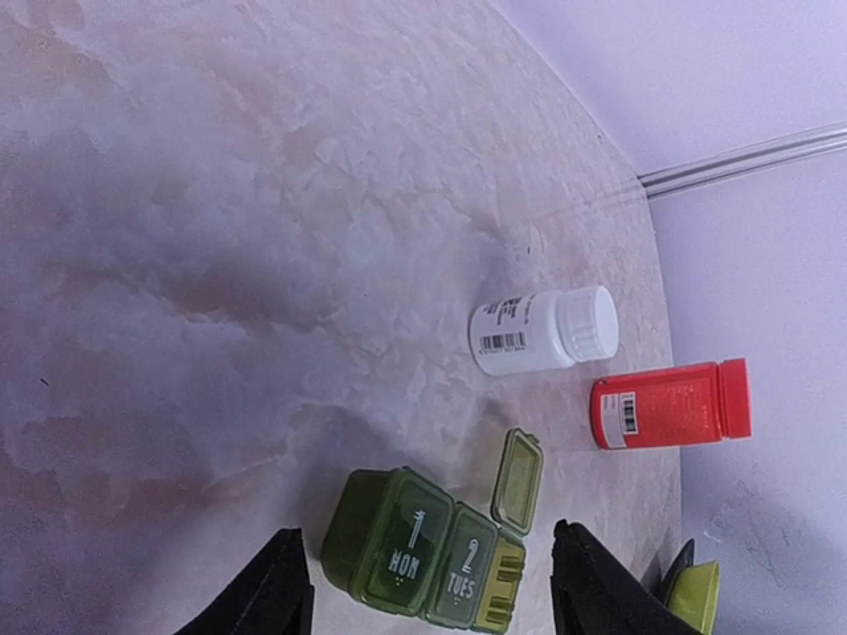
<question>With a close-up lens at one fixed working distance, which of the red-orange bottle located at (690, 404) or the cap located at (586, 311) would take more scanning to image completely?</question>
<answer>The red-orange bottle</answer>
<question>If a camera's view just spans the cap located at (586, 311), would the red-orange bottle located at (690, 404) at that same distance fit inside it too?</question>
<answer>No</answer>
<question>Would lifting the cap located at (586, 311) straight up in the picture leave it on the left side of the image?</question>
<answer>No</answer>
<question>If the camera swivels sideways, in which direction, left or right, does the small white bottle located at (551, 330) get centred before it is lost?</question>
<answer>Right</answer>
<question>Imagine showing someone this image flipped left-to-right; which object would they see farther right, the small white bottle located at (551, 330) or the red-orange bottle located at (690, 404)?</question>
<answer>The small white bottle</answer>
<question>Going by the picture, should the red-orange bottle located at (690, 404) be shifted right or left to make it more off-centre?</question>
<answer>Right</answer>
